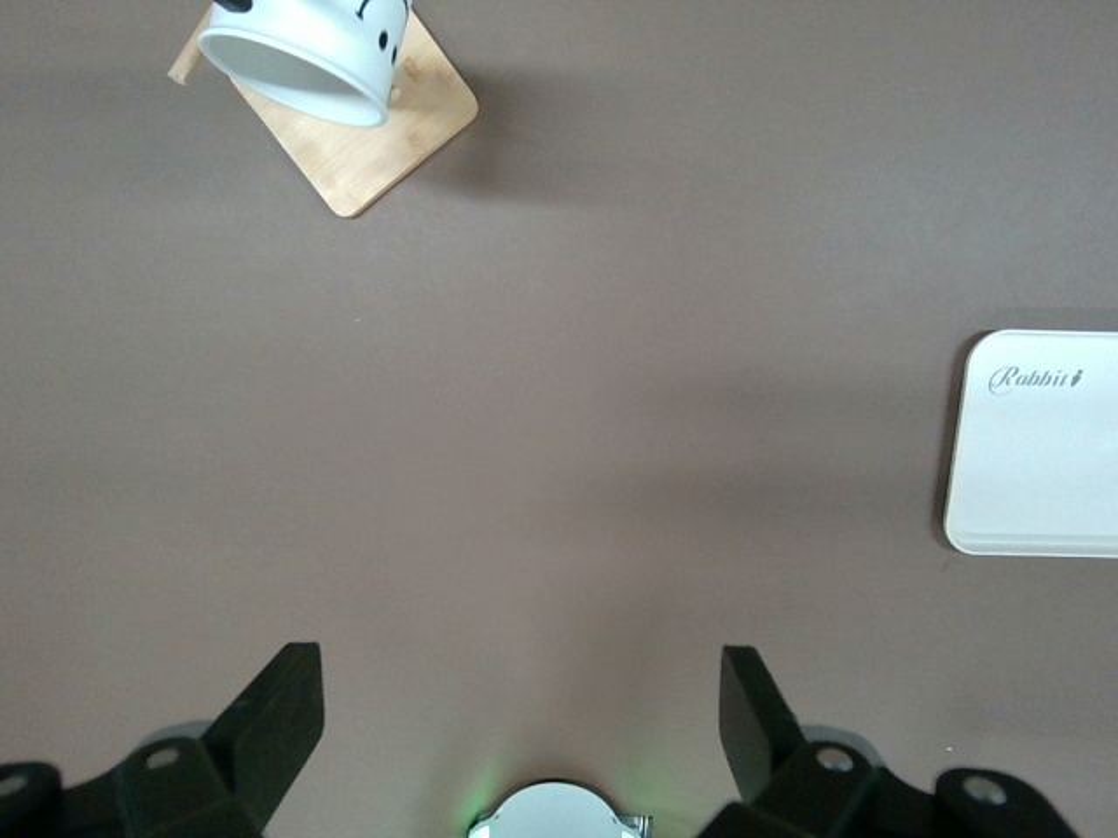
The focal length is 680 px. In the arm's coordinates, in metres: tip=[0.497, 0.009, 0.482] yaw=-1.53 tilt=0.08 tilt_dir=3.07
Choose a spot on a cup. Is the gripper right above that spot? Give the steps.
Cup: at (320, 56)
Where the gripper would land: (558, 406)
Gap right in the image ≈ -0.103 m
Gap up in the image ≈ 0.210 m
Image right, in the arm's axes = (cos(yaw), sin(yaw)) = (cos(-1.53), sin(-1.53)) = (0.041, -0.999)
Image up, in the arm's axes = (-sin(yaw), cos(yaw)) = (0.999, 0.041)
Move = gap right × image right + gap up × image up = -0.103 × (0.041, -0.999) + 0.210 × (0.999, 0.041) = (0.206, 0.112) m
New position = tip + move = (0.497, 0.009) + (0.206, 0.112) = (0.703, 0.121) m
Distance to move = √(0.206² + 0.112²) = 0.234 m
Lined up (within 0.02 m)? 0.234 ≥ 0.02, so no
